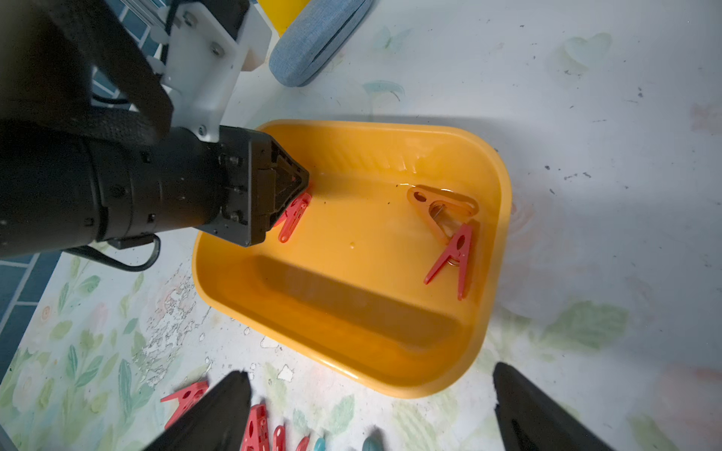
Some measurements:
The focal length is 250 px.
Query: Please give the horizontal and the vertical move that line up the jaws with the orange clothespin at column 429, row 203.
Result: Right 6cm; up 1cm.
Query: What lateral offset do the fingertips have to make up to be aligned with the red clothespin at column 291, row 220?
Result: Left 8cm.
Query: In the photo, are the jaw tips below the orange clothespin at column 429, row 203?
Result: Yes.
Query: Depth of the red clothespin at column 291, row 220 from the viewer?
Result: 28cm.
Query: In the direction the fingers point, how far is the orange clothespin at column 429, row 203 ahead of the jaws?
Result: 15cm.
